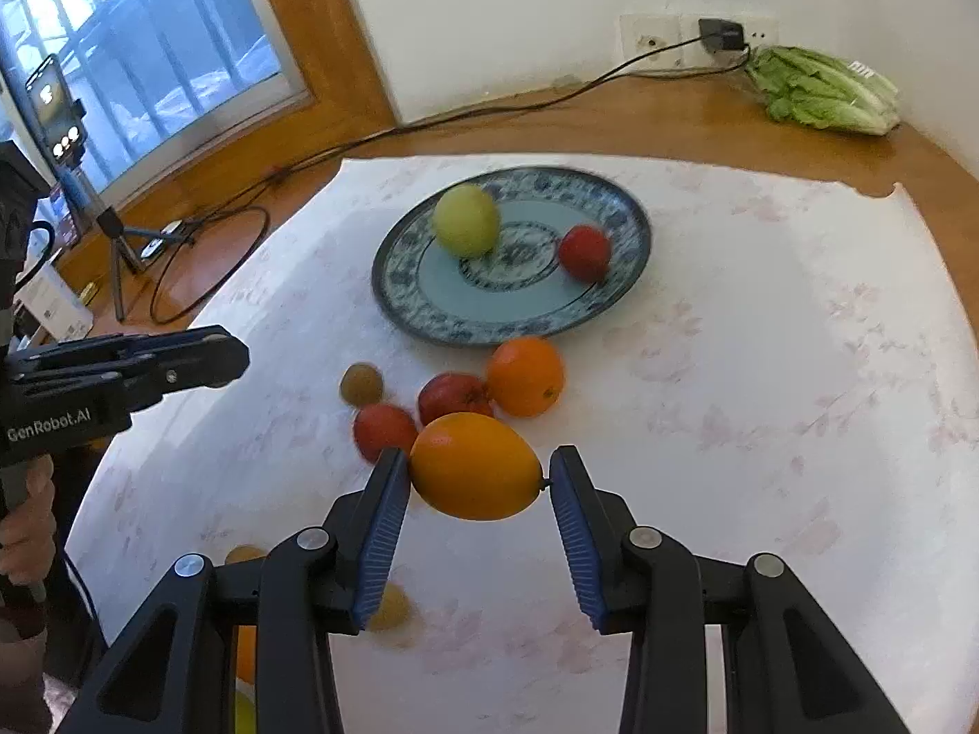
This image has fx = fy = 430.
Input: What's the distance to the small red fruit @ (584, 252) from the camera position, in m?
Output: 0.218
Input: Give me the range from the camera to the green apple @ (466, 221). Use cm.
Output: 24.9
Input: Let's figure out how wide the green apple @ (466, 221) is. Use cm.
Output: 4.4
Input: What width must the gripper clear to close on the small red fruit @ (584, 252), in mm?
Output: 30
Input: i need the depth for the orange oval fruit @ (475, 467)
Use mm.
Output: 109
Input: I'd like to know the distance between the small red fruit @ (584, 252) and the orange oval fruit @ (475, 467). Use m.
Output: 0.147
